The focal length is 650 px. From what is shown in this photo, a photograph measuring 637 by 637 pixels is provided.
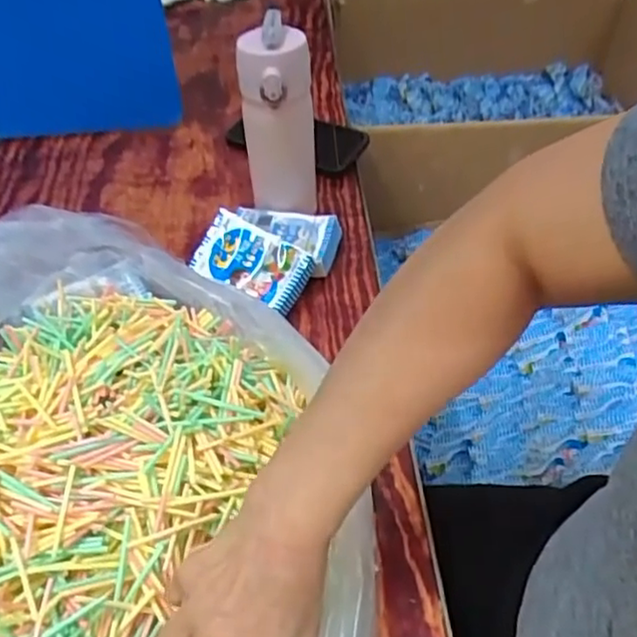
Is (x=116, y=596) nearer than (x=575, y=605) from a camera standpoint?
No

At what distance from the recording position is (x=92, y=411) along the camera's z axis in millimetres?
474

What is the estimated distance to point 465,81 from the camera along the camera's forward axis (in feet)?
4.346

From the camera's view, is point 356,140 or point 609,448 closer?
point 609,448

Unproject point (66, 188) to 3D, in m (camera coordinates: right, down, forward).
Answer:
(-0.316, -0.164, 0.800)

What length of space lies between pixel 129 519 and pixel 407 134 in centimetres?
63.0

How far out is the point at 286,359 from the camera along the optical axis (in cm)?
53.5

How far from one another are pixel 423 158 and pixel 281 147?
1.098 ft

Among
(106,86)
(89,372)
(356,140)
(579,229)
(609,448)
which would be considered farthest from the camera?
(106,86)

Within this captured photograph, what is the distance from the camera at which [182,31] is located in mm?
1075

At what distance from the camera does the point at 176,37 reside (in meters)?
1.052

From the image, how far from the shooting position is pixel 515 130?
891mm

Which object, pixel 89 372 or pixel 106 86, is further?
pixel 106 86

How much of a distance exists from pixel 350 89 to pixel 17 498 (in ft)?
3.655

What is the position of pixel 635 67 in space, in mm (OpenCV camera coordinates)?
(556, -440, 1190)

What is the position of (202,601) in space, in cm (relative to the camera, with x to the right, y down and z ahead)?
(-6.6, 16.0, 35.8)

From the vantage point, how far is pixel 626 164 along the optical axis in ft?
0.904

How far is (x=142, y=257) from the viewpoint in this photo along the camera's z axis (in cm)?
58.3

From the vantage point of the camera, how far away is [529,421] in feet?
2.483

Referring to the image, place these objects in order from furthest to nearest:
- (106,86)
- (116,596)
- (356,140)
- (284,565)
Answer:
(106,86), (356,140), (116,596), (284,565)

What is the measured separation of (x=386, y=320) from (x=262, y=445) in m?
0.171

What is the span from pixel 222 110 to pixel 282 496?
68.0 centimetres

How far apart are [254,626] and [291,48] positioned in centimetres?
45.9
